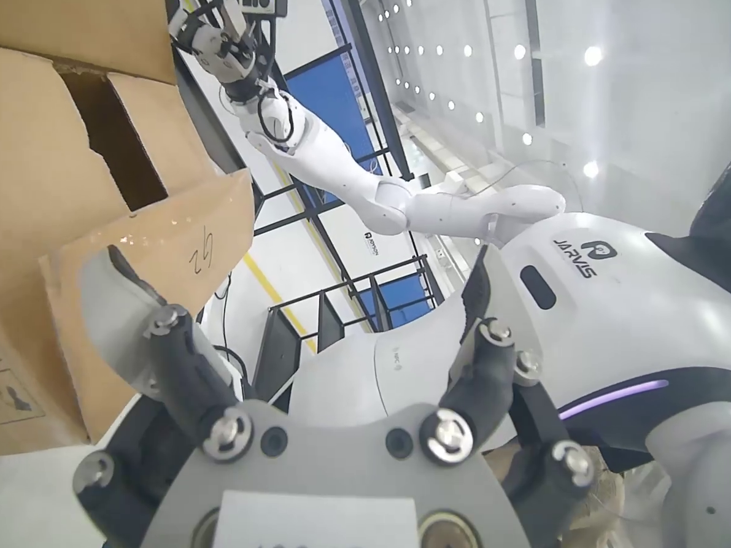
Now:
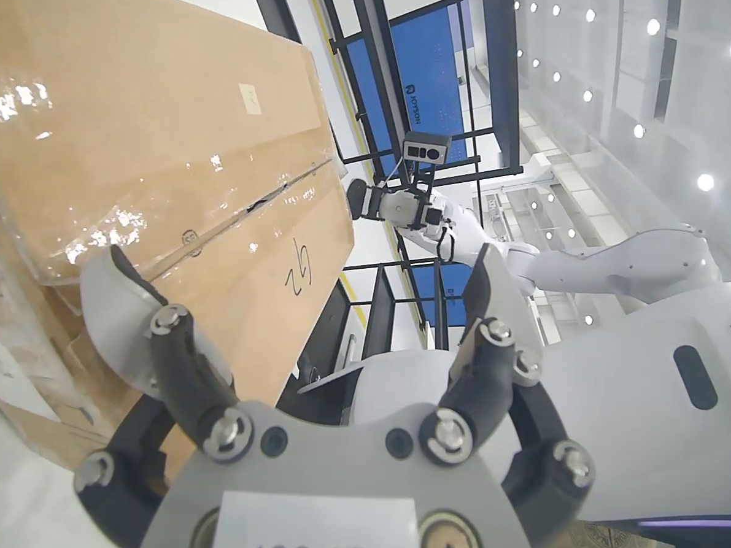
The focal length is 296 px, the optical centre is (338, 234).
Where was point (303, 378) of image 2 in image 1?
hidden
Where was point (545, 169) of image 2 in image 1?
[459, 184]
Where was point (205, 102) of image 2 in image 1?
[63, 110]
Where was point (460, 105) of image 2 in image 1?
[371, 137]
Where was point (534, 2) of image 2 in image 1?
[421, 45]
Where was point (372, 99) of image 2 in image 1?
hidden
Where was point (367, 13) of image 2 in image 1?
hidden
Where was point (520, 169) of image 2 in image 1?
[414, 176]
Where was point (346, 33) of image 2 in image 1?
hidden
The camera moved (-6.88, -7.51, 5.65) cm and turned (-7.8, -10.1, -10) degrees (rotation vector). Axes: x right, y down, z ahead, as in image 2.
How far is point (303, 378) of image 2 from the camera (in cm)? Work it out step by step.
Same point in image 1: hidden, so can't triangulate
Depth by eye ≈ 95.1 cm
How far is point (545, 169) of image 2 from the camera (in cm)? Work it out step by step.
Same point in image 1: (459, 184)
Lens distortion: small
With the camera's turn undone = (459, 184) rotated by (7.8, 10.1, 10) degrees = (542, 164)
Disparity in y = 164 - 169 = -5 px, too small to triangulate
Depth by eye ≈ 442.1 cm
